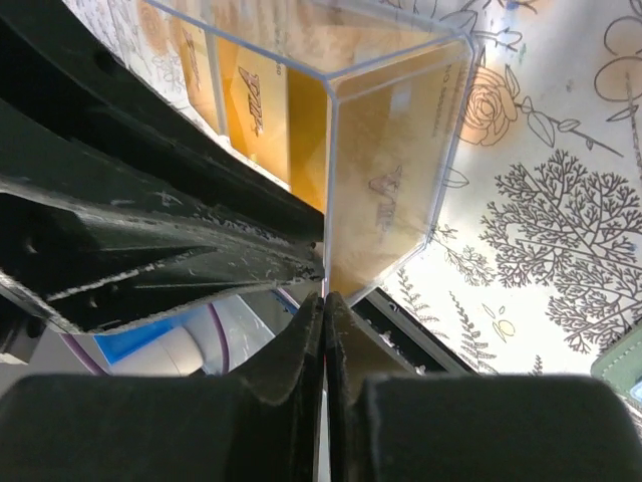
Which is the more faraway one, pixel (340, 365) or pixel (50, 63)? pixel (50, 63)
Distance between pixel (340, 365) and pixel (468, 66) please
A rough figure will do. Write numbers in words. ten centimetres
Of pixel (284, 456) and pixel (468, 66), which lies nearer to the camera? pixel (284, 456)
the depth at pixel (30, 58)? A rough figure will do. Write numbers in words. ten centimetres
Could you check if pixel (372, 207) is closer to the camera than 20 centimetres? yes
